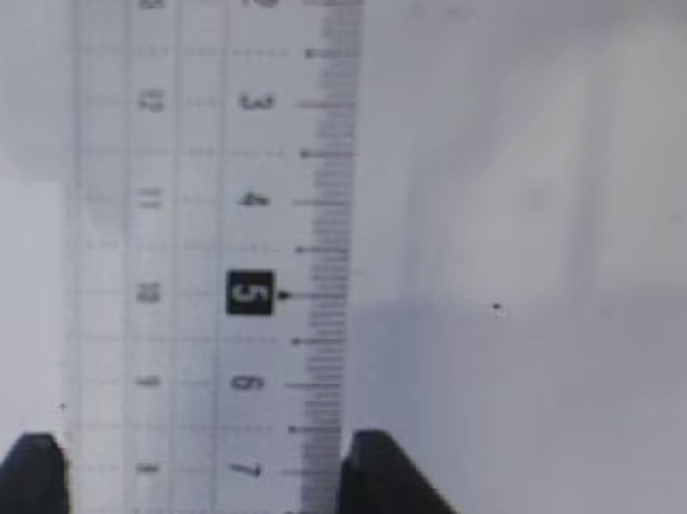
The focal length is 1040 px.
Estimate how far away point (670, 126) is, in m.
0.16
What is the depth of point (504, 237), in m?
0.17
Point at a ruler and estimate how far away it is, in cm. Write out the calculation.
Position in the image: (214, 199)
Endpoints: (67, 283), (348, 283)
Size in pixels = 348 - 67 = 281 px
Physical size ≈ 2.8 cm
Distance from the camera = focal length × physical size / size in pixels = 1040 × 2.8 / 281 = 10.4 cm
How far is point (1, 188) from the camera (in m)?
0.17
